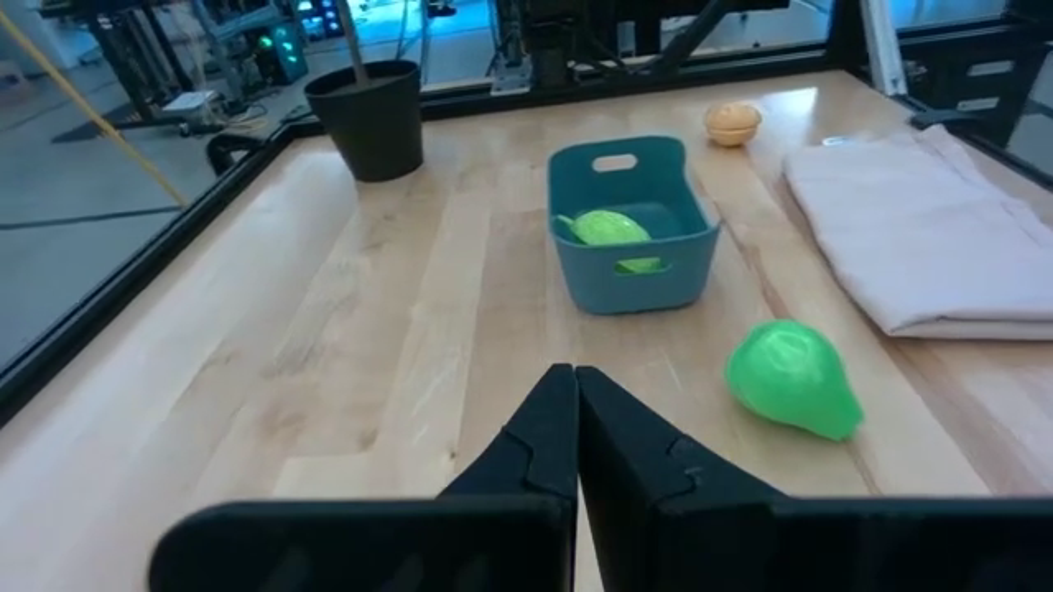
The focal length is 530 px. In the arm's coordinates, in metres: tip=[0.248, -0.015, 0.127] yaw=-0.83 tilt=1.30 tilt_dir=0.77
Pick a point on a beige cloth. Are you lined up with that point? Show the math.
Beige cloth: at (938, 245)
Where the gripper would land if lowered vertically: below the picture
Offset right in the picture ≈ 0.236 m
Offset up in the picture ≈ 0.215 m
Picture right, in the arm's axes = (cos(yaw), sin(yaw)) = (cos(-0.83), sin(-0.83)) = (0.675, -0.738)
Picture up, in the arm's axes = (-sin(yaw), cos(yaw)) = (0.738, 0.675)
Move = offset right × picture right + offset up × picture up = 0.236 × (0.675, -0.738) + 0.215 × (0.738, 0.675) = (0.318, -0.029) m
Goal = tip + move = (0.248, -0.015) + (0.318, -0.029) = (0.566, -0.044) m
Length of the move = √(0.318² + (-0.029)²) = 0.319 m
Lined up (within 0.02 m)? 0.319 ≥ 0.02, so no
